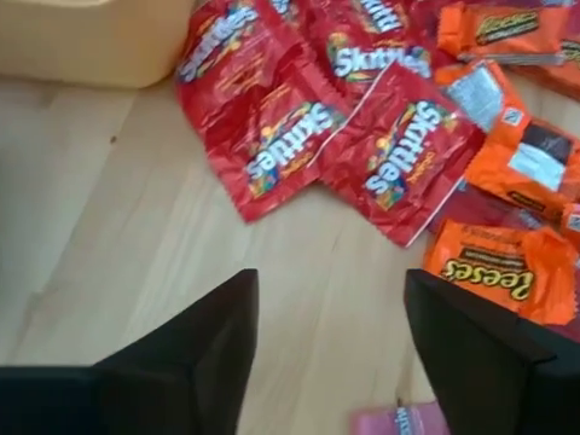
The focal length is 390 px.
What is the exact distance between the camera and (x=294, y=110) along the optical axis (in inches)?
8.56

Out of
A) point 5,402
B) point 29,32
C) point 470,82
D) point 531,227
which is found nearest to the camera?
point 5,402

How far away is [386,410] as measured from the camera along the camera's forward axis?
190 millimetres

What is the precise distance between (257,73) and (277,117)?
3.2 centimetres

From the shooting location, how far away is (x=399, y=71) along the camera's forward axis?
0.21 metres

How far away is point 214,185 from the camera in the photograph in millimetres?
223

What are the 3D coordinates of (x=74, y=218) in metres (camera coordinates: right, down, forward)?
(-0.118, 0.000, 0.215)

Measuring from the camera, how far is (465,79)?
235mm

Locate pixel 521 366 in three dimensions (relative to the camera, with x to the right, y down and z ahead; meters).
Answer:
(0.036, 0.023, 0.060)

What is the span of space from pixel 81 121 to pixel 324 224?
0.16m

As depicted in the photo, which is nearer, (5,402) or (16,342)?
(5,402)

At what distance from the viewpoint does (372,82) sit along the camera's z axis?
214 millimetres

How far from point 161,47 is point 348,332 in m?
0.18

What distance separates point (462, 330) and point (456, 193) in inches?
6.01

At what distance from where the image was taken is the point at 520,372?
0.06m

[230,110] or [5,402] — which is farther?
[230,110]

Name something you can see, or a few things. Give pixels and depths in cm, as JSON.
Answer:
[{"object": "yellow-orange bin", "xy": [39, 44], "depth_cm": 19.0}]

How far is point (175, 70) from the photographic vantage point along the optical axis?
0.774 ft
